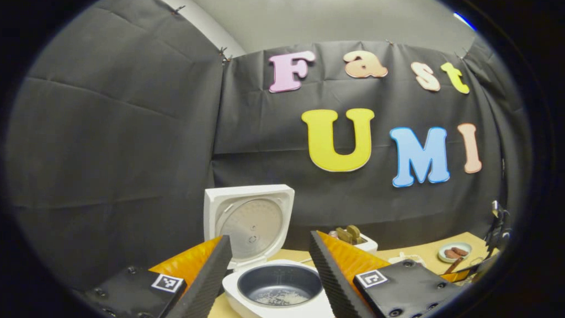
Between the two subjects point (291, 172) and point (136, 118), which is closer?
point (136, 118)

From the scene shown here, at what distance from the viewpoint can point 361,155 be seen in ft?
2.47

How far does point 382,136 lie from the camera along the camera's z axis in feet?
2.45

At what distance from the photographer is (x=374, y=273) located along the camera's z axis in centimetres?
6.7

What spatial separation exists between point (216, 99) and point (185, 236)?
0.95 meters

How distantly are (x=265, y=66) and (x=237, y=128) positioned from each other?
1.752ft

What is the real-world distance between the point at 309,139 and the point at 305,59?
0.62 metres

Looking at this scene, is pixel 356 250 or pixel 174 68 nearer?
pixel 356 250

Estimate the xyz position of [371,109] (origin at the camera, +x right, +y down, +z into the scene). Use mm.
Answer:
(454, -279, 776)

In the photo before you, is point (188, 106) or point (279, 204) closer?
point (279, 204)

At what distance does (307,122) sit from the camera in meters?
0.83

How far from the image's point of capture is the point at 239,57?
1.13 m

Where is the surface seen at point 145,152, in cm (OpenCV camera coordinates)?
(-54.6, -3.1, 54.8)

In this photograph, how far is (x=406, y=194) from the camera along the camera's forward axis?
26.37 inches

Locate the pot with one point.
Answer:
[279,291]

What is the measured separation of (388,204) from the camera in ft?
2.26

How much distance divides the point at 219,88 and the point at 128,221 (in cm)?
108.3

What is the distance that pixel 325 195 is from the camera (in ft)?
2.56
